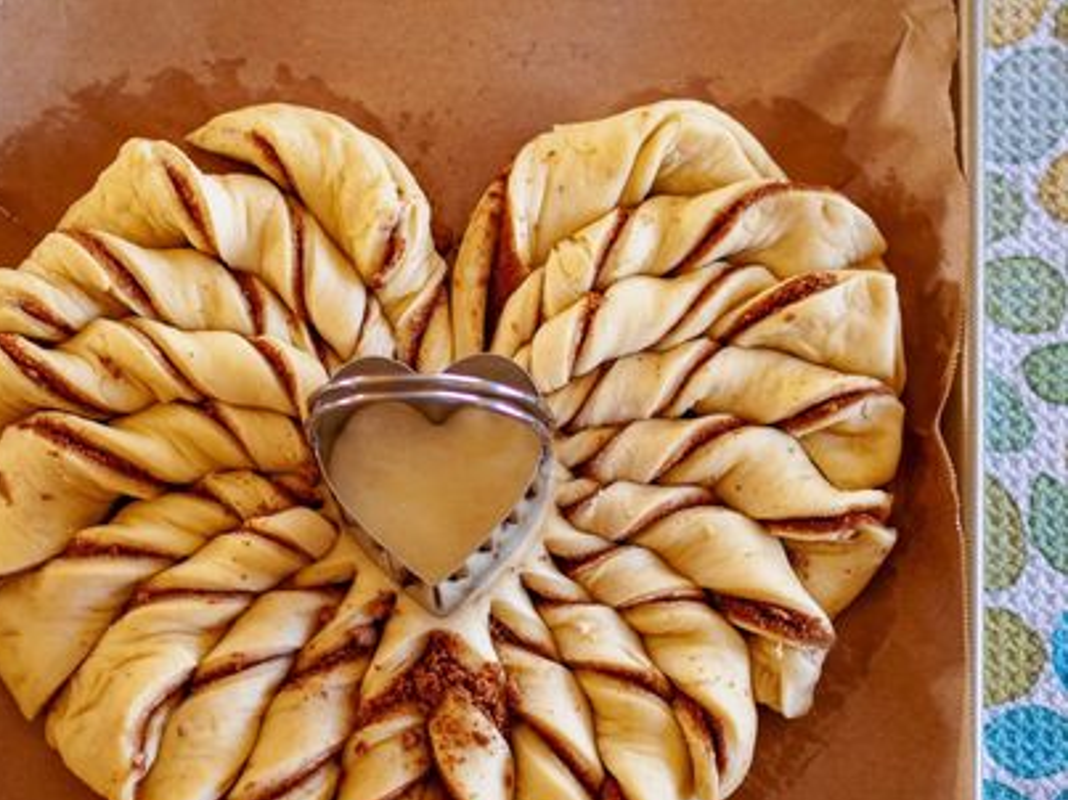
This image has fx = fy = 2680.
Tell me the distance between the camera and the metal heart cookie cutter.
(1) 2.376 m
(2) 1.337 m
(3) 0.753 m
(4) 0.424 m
(3) 0.753 m
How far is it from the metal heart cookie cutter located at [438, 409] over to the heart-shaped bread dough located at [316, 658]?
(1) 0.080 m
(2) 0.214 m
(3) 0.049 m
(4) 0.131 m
(1) 0.080 m
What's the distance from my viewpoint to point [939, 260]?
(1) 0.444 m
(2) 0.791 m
(2) 0.791 m
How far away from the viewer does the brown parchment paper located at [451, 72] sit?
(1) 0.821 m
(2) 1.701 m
(1) 0.821 m
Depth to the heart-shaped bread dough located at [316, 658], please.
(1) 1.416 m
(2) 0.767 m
(2) 0.767 m
